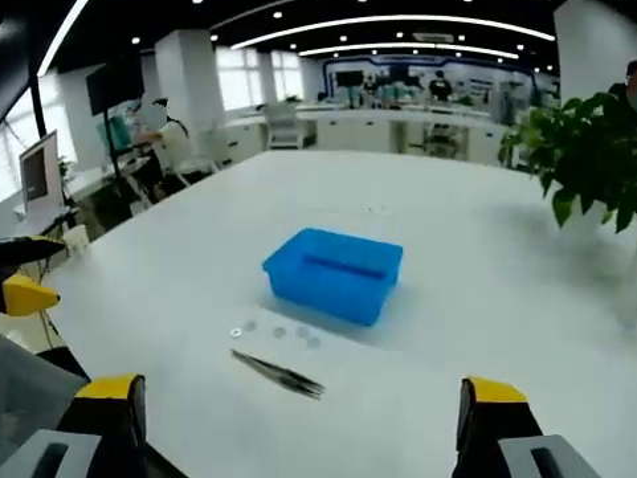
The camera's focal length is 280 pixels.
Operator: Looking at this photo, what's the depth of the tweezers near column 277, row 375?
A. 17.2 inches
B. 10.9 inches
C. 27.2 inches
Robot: B
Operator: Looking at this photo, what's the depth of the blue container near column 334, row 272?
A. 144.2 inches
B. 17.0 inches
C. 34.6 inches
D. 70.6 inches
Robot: B
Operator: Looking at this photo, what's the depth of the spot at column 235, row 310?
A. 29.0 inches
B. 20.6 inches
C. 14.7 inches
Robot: C
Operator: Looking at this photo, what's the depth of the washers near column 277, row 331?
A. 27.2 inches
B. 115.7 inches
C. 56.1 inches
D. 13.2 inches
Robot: D
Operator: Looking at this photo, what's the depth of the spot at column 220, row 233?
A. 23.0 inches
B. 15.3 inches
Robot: A
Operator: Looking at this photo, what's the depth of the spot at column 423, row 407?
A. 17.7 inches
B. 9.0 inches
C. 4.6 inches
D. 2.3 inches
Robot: B
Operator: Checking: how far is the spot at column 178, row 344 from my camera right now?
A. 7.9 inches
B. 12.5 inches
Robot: B
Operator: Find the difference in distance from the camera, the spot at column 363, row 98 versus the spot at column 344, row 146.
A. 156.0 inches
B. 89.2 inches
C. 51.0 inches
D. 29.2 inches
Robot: B
